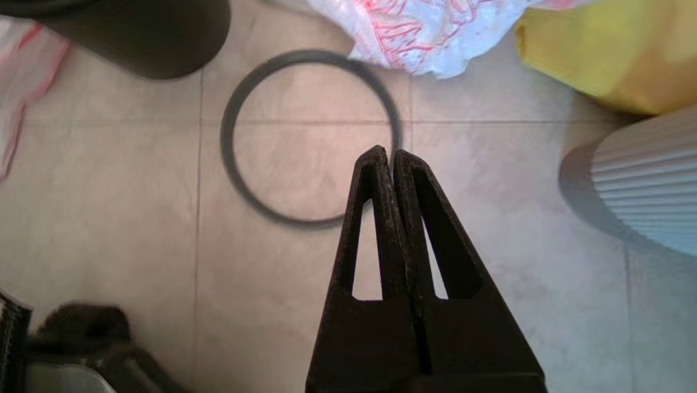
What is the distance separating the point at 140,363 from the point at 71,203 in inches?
12.59

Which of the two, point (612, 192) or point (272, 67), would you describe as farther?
point (272, 67)

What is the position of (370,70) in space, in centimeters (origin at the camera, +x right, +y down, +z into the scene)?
(3.2, -17.9, 61.7)

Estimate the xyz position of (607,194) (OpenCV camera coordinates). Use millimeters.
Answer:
(307, -2, 509)

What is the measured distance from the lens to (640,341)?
602 mm

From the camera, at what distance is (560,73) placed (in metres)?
0.56

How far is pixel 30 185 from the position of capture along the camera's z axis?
0.62 m

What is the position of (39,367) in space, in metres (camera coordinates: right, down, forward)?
(-0.251, 0.139, 0.362)

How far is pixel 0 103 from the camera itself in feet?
2.03

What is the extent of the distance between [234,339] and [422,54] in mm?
455

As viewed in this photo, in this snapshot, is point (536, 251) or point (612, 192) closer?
point (612, 192)

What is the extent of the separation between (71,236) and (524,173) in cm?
64.2

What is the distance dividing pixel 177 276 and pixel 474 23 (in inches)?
19.89

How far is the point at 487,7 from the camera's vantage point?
0.46 m

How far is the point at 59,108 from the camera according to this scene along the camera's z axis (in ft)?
2.05

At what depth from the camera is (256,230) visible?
61.8 centimetres

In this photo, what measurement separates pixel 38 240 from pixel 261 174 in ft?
1.07

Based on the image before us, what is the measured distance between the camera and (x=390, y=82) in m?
0.62

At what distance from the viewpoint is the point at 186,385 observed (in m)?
0.61

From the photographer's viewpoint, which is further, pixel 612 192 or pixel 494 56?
pixel 494 56

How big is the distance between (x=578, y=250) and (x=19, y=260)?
0.78 meters
